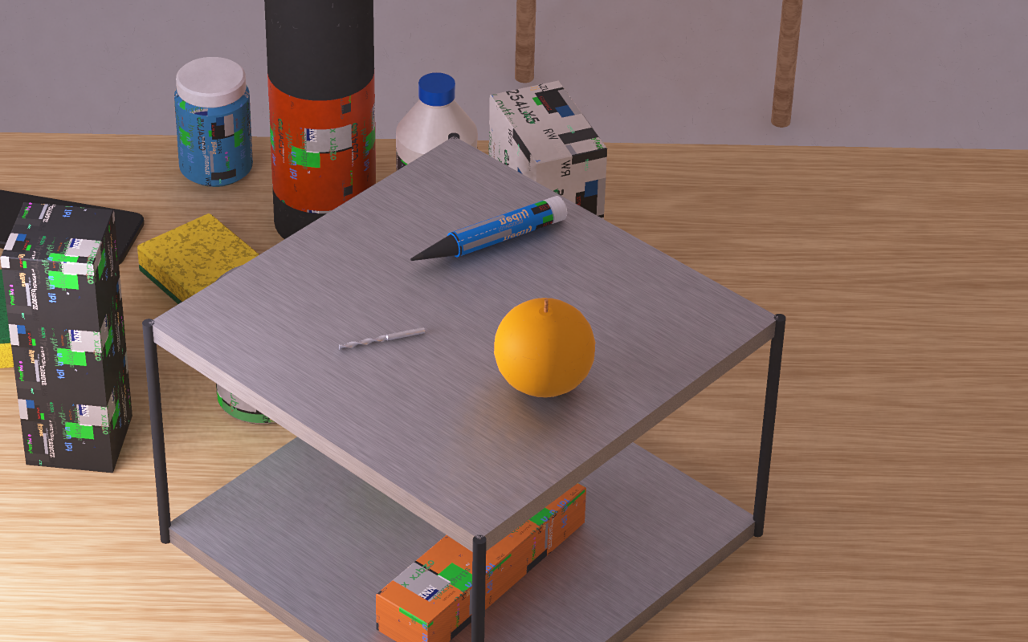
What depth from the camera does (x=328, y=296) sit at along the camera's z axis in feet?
6.475

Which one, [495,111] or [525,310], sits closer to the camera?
[525,310]

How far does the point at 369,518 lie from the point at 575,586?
16.8 centimetres

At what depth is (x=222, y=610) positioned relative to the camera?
6.644 feet

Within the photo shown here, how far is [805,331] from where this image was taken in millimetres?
2286

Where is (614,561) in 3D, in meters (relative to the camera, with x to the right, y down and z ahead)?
(0.074, 0.177, 2.051)

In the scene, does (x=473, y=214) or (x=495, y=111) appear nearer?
(x=473, y=214)

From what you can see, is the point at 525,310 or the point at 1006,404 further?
the point at 1006,404

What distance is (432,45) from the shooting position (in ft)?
13.475

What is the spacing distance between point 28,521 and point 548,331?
47.8cm

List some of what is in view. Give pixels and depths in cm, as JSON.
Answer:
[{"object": "jar", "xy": [213, 122], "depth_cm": 237.2}, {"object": "box", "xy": [446, 574], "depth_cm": 198.4}]

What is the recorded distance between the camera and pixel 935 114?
399.6 cm

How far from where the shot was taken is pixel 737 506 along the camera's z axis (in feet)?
6.887

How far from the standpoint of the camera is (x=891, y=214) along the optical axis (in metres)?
2.411

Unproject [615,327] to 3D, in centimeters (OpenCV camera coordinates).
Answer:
(7.1, 0.4, 195.4)

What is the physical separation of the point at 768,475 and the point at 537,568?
185mm

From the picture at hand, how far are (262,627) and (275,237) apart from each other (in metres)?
0.461

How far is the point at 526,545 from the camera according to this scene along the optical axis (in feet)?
6.622
